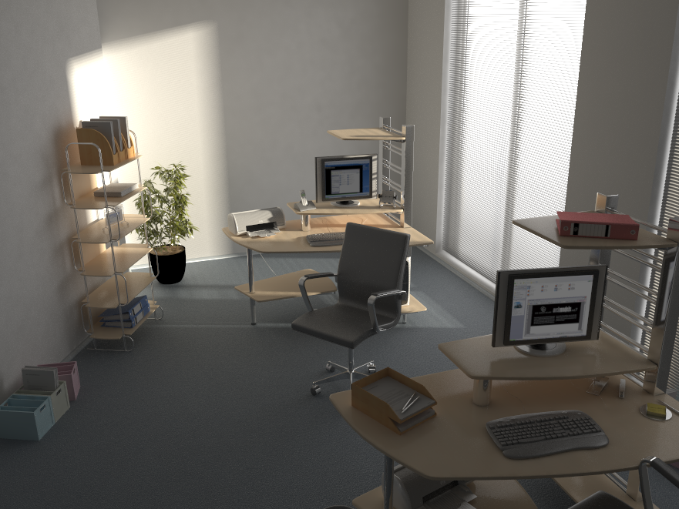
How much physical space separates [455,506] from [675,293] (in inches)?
53.4

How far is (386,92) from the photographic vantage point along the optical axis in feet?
23.5

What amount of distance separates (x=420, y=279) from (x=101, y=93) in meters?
3.22

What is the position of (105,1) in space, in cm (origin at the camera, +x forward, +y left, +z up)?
(605, 205, 221)

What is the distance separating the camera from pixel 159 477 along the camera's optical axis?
12.4ft

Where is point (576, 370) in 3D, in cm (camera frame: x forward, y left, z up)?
(302, -106, -52)

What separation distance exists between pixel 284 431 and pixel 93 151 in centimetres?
239

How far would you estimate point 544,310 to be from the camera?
310 centimetres

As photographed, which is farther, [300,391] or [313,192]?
[313,192]

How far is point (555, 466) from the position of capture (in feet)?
8.63

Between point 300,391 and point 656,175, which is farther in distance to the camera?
point 300,391

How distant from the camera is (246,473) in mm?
3778

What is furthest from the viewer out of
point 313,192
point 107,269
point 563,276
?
point 313,192

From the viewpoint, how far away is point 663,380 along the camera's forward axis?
3.09 metres

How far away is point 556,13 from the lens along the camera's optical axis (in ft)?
16.0

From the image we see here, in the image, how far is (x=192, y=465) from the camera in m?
3.86

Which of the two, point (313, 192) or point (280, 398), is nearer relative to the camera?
point (280, 398)

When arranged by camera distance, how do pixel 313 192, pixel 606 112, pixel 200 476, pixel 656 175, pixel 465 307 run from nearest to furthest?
1. pixel 200 476
2. pixel 656 175
3. pixel 606 112
4. pixel 465 307
5. pixel 313 192

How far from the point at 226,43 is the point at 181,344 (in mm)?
2954

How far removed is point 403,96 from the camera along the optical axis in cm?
724

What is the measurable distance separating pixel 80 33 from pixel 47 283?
1865mm

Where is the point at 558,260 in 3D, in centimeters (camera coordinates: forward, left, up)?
(518, -167, -5)

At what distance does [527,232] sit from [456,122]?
146cm
